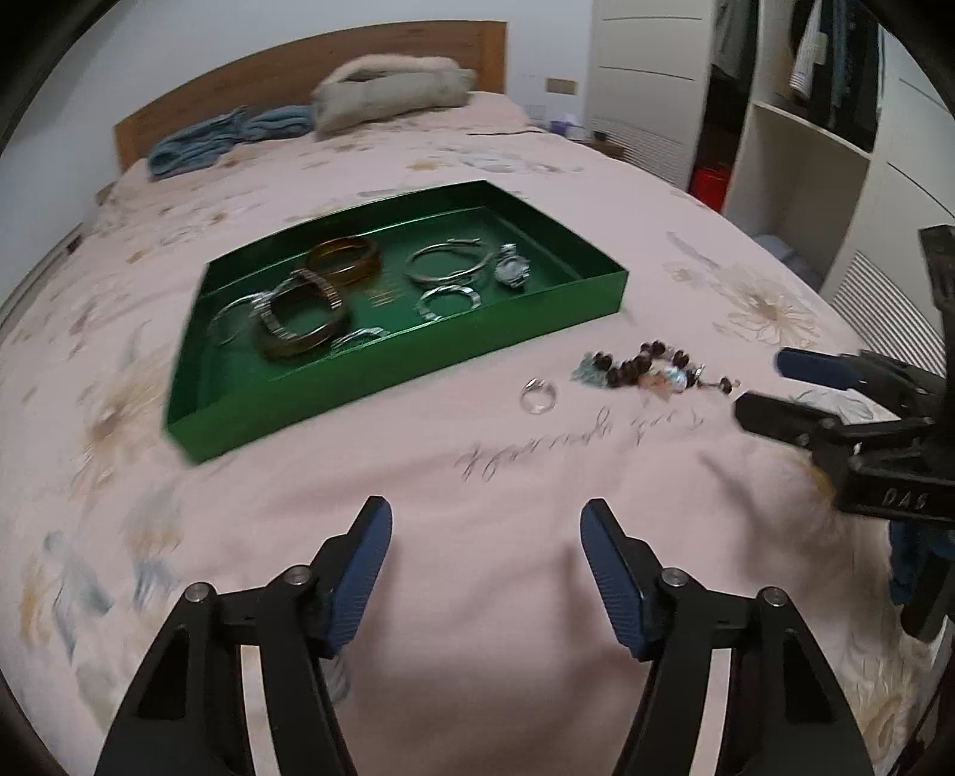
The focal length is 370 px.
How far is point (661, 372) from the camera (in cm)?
19.8
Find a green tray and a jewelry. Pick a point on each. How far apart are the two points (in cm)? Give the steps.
Green tray: pixel (230, 397), depth ≈ 14.9 cm
Jewelry: pixel (538, 386), depth ≈ 19.5 cm
Difference in the image plane ≈ 15.3 cm
Depth difference = 19.5 - 14.9 = 4.6 cm
Straight-line distance = √(difference in the image plane² + depth difference²) = √(15.3² + 4.6²) = 16.0 cm
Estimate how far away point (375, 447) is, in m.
0.169
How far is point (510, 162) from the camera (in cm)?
53.3
